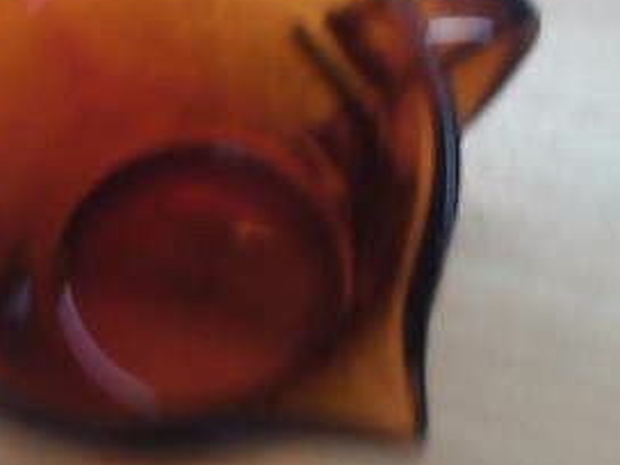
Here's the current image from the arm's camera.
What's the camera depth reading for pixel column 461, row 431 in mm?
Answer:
153
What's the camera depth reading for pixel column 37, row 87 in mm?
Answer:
117
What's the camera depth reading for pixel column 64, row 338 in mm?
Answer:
154
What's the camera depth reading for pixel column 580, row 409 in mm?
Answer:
154
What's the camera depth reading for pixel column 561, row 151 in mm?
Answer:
164
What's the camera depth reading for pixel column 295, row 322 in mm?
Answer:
155
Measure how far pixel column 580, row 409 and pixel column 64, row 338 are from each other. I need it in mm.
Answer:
74
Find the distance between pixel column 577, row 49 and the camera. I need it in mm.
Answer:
168
